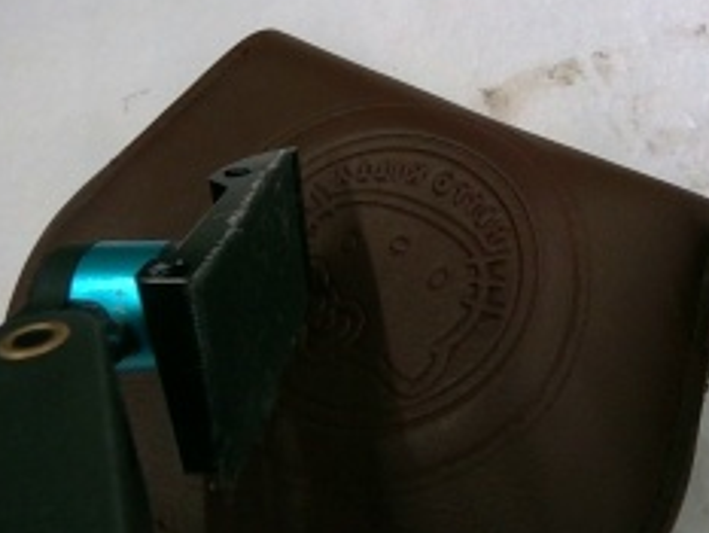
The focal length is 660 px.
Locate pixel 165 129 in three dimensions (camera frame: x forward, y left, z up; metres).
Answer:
(0.141, 0.037, 0.028)

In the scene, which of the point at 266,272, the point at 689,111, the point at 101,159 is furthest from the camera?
the point at 101,159

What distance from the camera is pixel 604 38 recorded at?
0.475ft

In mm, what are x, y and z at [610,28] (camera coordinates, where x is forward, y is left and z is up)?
(145, -60, 56)

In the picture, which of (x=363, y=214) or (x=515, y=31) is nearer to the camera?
(x=363, y=214)

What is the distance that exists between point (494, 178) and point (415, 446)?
1.67 inches

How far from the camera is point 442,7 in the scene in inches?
6.29

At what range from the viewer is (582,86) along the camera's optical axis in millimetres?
140

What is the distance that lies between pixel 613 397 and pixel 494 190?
0.036 metres

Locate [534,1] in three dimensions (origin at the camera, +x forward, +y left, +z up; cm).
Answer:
(15.4, -4.4, 6.5)

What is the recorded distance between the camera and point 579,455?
0.087m

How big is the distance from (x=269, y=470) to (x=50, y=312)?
0.038 m

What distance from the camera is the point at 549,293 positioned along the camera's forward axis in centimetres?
9.3

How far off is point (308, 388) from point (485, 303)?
0.093ft

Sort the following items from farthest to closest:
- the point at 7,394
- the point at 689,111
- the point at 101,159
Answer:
the point at 101,159, the point at 689,111, the point at 7,394

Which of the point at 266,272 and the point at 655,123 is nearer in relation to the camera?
the point at 266,272

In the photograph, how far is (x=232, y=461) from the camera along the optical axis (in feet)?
0.258

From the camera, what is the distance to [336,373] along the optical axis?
0.099m

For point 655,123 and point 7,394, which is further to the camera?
point 655,123

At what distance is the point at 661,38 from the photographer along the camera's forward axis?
14.1 cm

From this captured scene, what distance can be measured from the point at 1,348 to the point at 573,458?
2.66 inches

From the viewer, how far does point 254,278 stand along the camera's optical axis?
85mm
